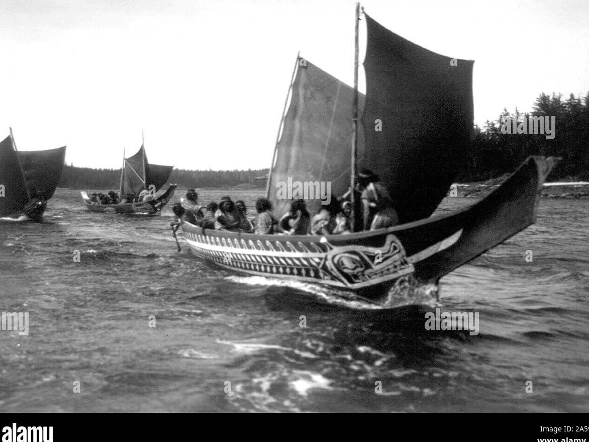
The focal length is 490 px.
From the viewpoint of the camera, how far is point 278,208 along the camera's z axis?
14.4m

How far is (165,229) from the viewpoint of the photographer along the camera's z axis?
1223 inches

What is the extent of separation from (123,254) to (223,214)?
7399 millimetres

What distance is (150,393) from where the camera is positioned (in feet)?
21.6

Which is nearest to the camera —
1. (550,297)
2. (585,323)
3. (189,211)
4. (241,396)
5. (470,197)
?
(241,396)

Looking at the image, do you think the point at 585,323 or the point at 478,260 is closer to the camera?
the point at 585,323

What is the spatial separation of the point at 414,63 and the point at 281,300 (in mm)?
6091

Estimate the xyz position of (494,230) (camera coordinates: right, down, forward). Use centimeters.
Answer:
(361, 16, 880)

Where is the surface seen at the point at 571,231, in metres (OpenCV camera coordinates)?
(14.86, 0.57, 26.05)

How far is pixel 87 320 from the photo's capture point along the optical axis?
10431 mm

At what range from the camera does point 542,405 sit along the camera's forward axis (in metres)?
6.23

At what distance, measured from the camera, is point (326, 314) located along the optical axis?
10.7 m

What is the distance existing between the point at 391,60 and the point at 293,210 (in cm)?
443

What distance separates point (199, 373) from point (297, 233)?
5501 millimetres

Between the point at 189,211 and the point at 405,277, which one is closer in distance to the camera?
the point at 405,277

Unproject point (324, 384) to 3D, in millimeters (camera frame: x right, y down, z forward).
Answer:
(422, 2297, 6918)

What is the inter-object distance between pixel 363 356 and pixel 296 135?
7375mm

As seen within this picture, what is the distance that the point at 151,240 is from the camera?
2509cm

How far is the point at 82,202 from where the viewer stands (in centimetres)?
6878

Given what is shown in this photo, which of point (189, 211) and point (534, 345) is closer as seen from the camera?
point (534, 345)

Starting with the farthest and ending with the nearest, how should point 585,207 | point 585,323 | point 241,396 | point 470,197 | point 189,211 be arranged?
point 470,197
point 585,207
point 189,211
point 585,323
point 241,396

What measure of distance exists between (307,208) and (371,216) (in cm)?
336

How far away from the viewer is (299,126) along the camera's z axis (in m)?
13.6
